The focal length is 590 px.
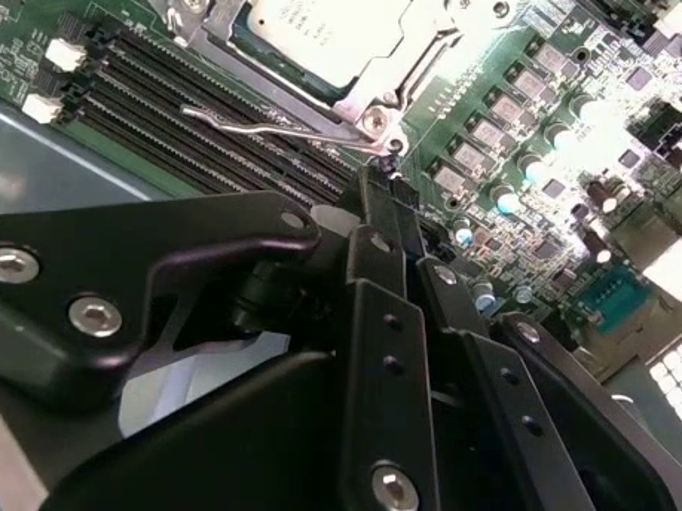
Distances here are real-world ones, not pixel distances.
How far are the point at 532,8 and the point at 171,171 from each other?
134mm

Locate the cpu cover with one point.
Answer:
[433,6]

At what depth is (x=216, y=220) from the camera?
0.102 metres

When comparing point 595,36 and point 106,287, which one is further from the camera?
point 595,36

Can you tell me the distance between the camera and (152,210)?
0.314ft

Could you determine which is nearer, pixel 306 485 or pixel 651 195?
pixel 306 485

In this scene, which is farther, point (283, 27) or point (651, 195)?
point (651, 195)

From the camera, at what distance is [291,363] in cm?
8.8

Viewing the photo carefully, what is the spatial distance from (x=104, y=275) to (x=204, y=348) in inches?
1.34

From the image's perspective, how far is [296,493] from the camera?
2.71 inches

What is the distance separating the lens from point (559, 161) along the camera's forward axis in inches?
8.36

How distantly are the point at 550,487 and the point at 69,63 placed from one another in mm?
173

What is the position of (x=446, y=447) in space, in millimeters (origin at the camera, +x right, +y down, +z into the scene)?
(15, 28, 87)

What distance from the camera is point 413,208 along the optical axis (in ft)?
0.505

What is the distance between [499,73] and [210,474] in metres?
0.170

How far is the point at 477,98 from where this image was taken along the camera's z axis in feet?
0.656

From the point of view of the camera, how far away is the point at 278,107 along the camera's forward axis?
20.2 cm

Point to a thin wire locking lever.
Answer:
(283, 125)

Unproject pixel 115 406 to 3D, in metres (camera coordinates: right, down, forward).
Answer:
(-0.029, 0.019, 0.075)
